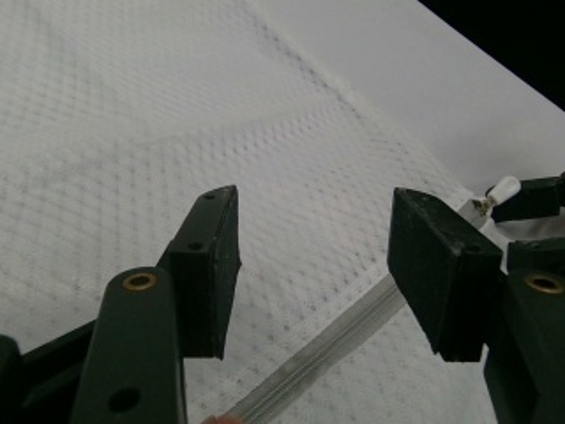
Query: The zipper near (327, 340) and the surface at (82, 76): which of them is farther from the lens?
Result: the surface at (82, 76)
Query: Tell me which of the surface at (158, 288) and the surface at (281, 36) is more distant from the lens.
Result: the surface at (281, 36)
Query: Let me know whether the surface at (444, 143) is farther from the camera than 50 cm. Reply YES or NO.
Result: NO
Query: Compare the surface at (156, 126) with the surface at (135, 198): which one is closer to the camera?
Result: the surface at (135, 198)
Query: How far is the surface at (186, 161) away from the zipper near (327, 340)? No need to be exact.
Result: about 11 cm
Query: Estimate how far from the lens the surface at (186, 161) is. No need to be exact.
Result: about 19 cm
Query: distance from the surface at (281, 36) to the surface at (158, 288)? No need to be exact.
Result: about 26 cm
